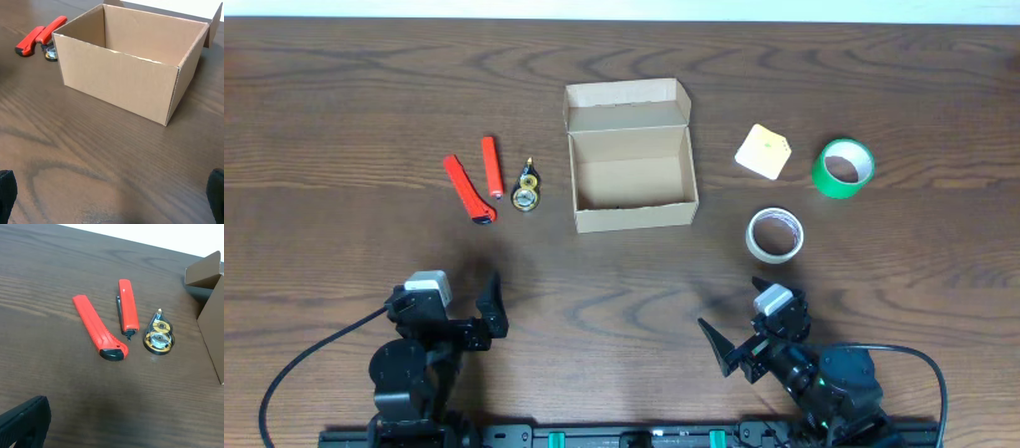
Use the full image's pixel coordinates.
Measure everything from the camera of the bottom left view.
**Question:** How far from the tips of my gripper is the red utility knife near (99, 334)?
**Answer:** about 19.5cm

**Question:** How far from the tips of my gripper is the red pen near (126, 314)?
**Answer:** about 21.0cm

